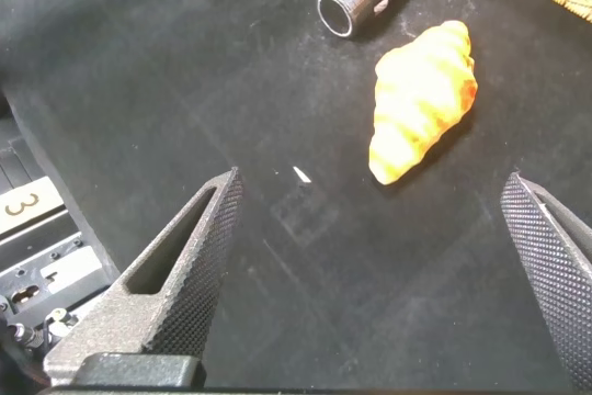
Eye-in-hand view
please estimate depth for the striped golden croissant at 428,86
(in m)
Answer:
Around 0.27 m.
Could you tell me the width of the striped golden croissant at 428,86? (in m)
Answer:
About 0.08 m across.
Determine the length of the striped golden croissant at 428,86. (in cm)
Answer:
I make the striped golden croissant at 428,86 about 12 cm.
